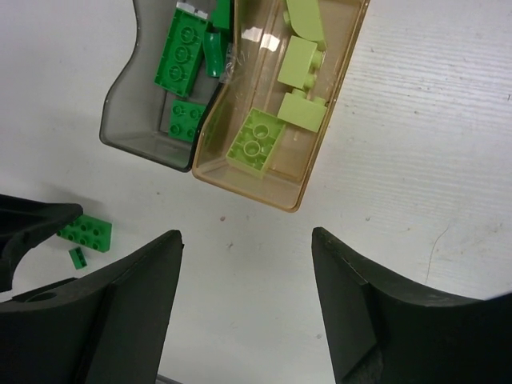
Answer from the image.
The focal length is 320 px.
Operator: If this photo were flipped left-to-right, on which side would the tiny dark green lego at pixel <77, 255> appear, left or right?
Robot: right
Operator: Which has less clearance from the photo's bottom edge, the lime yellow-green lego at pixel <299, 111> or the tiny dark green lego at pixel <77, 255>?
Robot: the tiny dark green lego
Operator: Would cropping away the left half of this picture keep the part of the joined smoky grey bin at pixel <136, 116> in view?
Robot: no
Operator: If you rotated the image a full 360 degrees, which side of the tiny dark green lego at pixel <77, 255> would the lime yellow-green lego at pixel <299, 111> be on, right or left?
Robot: right
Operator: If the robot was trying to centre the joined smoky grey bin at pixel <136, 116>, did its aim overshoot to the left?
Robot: no
